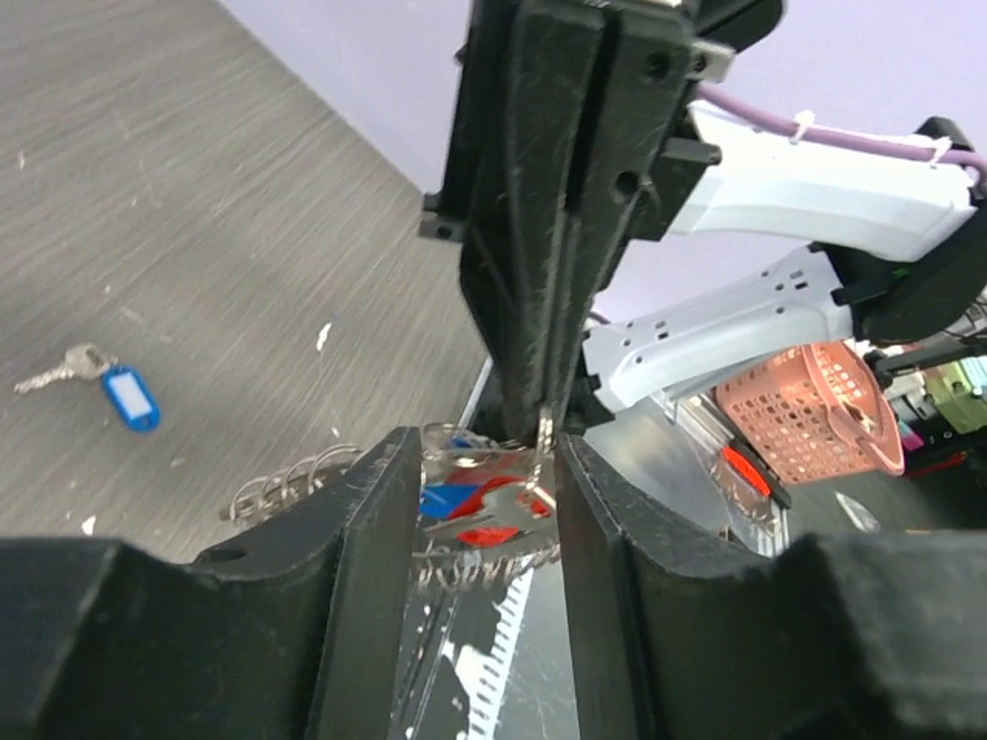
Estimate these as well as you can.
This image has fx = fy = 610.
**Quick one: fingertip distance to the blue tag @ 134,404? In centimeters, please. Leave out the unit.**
34.6

